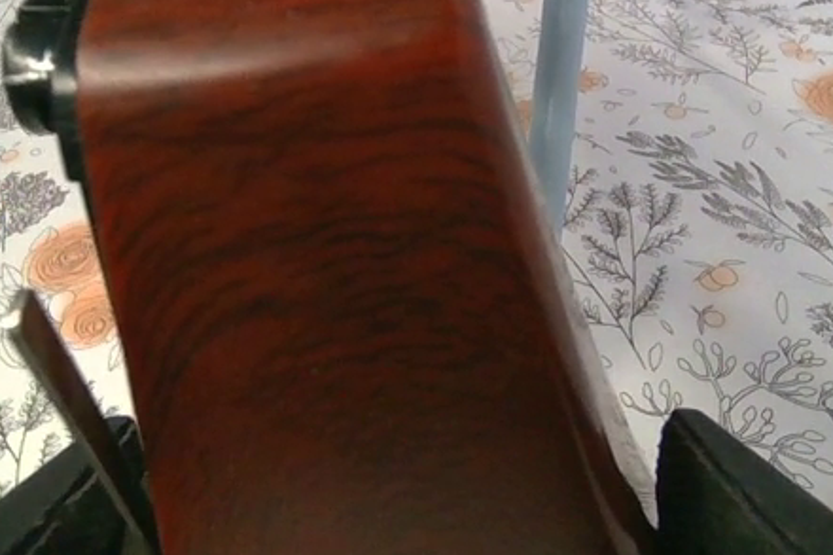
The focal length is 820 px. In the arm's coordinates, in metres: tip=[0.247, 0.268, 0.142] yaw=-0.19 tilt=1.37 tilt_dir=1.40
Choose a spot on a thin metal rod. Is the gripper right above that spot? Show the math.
Thin metal rod: at (116, 482)
Spot straight below the gripper: (411, 467)
Offset right in the picture ≈ -0.026 m
Offset up in the picture ≈ -0.013 m
Picture right, in the arm's axes = (cos(yaw), sin(yaw)) = (cos(-0.19), sin(-0.19)) = (0.982, -0.189)
Picture up, in the arm's axes = (-sin(yaw), cos(yaw)) = (0.189, 0.982)
Move = offset right × picture right + offset up × picture up = -0.026 × (0.982, -0.189) + (-0.013) × (0.189, 0.982) = (-0.028, -0.008) m
New position = tip + move = (0.247, 0.268) + (-0.028, -0.008) = (0.219, 0.260) m
Length of the move = √((-0.028)² + (-0.008)²) = 0.029 m
Lined up (within 0.02 m)? 0.029 ≥ 0.02, so no
